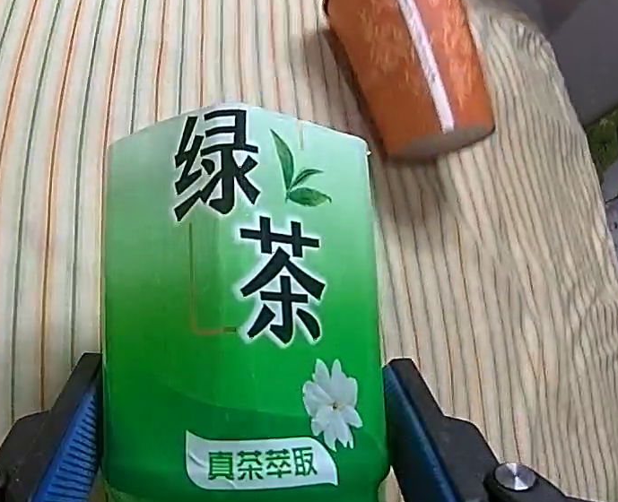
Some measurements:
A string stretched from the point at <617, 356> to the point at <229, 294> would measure twelve inches.
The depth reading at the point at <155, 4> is nine inches.
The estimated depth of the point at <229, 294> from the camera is three inches.
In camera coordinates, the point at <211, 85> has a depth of eight inches.
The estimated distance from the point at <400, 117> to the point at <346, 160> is five inches.
